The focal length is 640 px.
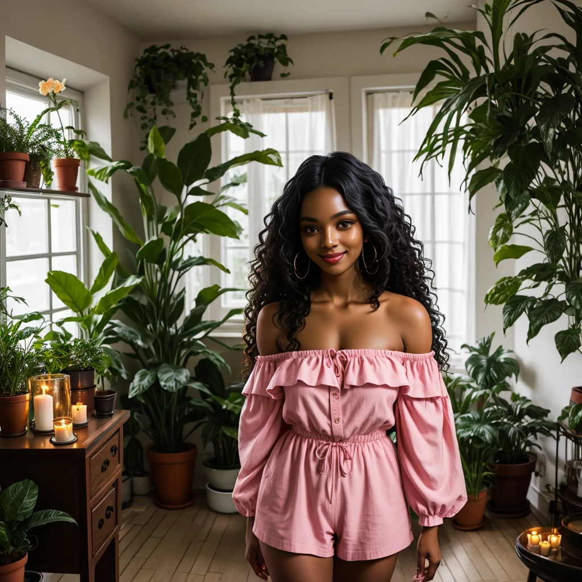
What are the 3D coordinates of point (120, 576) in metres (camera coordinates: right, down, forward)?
(-0.76, 1.28, 2.87)

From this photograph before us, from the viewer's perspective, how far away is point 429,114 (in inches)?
154

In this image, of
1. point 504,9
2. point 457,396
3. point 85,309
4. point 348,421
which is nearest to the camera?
point 348,421

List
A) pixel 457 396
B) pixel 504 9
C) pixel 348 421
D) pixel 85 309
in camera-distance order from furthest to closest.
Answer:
pixel 457 396 → pixel 85 309 → pixel 504 9 → pixel 348 421

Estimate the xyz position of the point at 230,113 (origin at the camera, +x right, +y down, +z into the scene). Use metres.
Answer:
(-0.38, -1.12, 4.05)

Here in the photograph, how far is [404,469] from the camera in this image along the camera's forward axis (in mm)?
1417

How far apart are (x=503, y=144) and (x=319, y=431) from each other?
3.85 feet

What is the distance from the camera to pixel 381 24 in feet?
12.4

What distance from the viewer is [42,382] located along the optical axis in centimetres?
221

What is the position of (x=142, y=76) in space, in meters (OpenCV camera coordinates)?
(-0.89, -1.29, 3.85)

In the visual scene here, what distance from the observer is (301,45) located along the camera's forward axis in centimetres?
393

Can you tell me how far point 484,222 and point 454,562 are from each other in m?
1.90

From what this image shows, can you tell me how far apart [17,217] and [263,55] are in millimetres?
1712

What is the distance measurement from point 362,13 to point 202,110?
1132mm

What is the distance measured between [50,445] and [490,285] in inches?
106

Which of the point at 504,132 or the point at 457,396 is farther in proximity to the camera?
the point at 457,396

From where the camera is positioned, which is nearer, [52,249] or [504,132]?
[504,132]

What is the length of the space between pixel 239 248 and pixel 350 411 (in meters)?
2.94

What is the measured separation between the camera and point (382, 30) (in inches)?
152

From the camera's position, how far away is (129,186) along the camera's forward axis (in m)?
3.89

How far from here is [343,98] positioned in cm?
389

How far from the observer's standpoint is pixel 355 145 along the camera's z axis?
392cm

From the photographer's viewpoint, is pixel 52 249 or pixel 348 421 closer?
pixel 348 421
